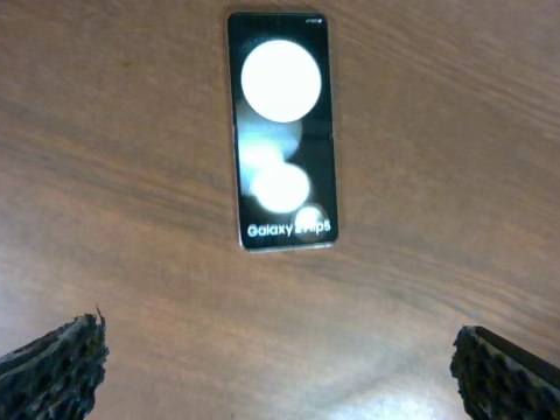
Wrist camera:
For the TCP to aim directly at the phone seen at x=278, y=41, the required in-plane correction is 0.3 in left and 2.4 in up.
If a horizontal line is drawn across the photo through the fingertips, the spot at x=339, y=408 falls below it.
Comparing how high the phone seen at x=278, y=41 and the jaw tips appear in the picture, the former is higher.
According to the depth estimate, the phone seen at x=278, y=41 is 10.5 in from the camera.
